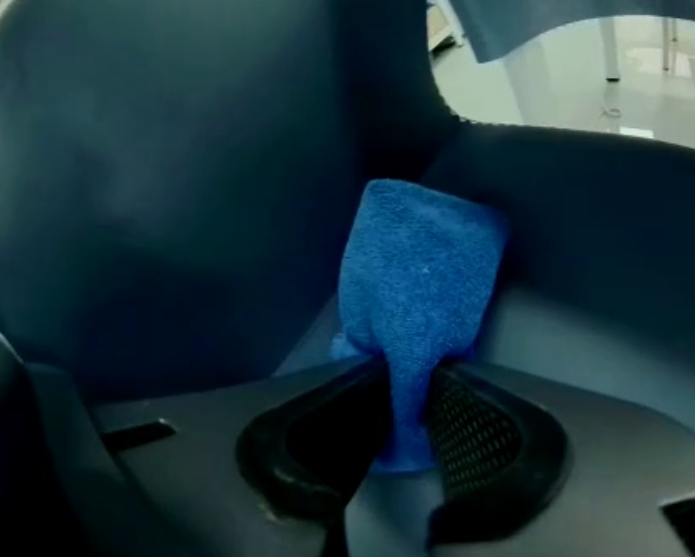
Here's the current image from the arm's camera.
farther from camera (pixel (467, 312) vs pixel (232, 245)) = pixel (232, 245)
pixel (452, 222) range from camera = 10.6cm
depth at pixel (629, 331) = 6.8cm
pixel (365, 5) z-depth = 11.3cm
